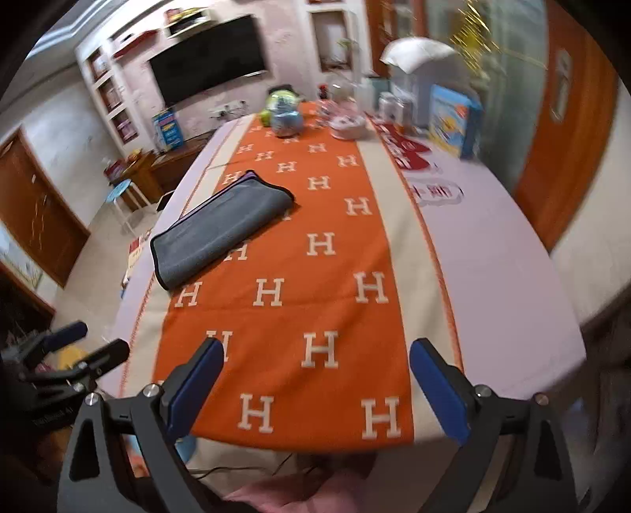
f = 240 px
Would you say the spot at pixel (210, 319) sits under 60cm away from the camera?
yes
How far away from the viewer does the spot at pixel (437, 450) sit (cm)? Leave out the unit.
70.0
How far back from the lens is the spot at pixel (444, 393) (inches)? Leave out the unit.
3.0
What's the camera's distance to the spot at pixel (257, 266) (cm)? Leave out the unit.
38.4
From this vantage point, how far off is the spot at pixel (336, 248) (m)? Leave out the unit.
0.381
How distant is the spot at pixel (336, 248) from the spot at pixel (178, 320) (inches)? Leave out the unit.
11.3
